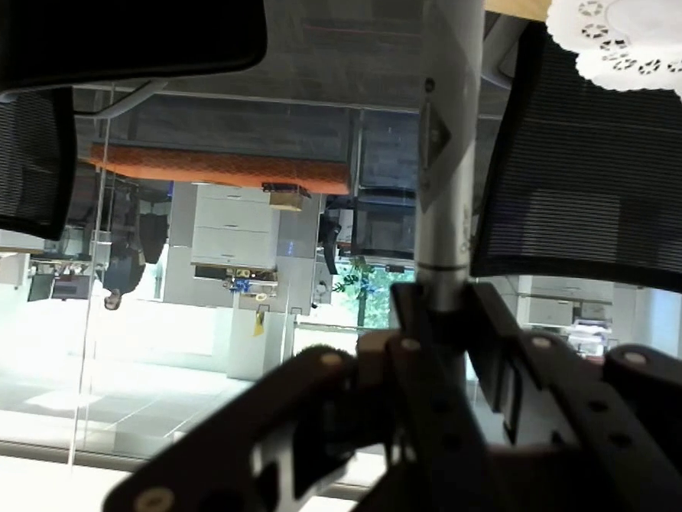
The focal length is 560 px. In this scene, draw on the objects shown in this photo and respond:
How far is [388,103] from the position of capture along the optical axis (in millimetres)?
3528

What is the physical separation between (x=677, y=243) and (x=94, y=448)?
4.983m

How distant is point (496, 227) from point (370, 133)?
121.29 inches

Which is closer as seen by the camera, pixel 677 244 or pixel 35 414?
pixel 677 244

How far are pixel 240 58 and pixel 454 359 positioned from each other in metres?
0.449

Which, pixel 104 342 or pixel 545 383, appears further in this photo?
pixel 104 342

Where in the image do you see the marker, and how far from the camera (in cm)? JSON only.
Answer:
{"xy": [448, 133], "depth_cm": 15.7}

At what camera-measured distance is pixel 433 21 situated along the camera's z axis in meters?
0.153

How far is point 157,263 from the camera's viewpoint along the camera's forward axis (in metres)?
5.298

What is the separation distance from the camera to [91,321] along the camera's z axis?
5161 mm

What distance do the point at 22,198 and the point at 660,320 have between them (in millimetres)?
4359

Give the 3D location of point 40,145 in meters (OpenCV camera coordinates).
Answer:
(-0.733, -0.269, 1.365)

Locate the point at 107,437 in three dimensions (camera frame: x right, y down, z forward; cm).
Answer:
(-205.3, 159.3, 492.5)

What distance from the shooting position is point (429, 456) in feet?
0.278

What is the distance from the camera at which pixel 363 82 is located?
312.7 centimetres

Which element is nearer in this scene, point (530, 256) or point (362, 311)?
point (530, 256)

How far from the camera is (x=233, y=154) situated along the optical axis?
382.3 centimetres

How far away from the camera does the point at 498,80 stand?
911 mm
